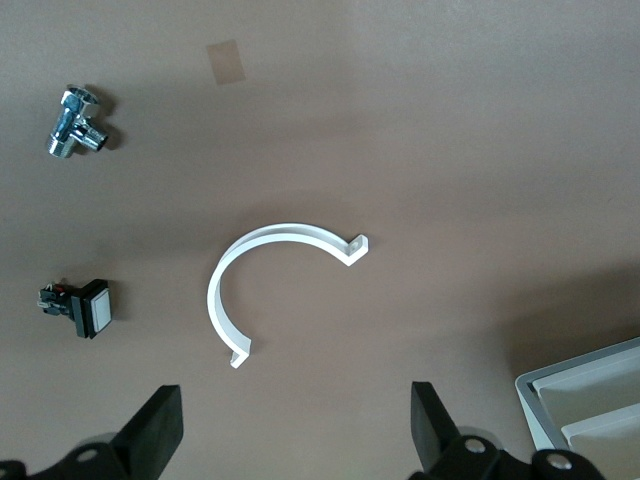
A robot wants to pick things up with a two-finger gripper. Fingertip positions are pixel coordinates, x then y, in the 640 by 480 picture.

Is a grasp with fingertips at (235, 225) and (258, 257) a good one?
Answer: Yes

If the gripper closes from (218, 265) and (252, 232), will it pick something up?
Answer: No

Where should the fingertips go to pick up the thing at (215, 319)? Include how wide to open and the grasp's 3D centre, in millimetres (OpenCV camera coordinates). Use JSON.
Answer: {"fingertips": [[219, 241], [244, 261]], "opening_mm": 30, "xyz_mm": [-87, 7, 370]}

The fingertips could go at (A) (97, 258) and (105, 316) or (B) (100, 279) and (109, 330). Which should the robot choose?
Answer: B

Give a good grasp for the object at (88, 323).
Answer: [[30, 296], [120, 304]]

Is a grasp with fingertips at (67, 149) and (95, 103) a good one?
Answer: No

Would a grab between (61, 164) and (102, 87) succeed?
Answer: Yes

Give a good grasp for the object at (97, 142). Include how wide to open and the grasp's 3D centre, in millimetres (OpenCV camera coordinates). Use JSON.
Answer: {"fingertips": [[49, 109], [120, 147]], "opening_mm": 57, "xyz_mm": [-194, -94, 314]}

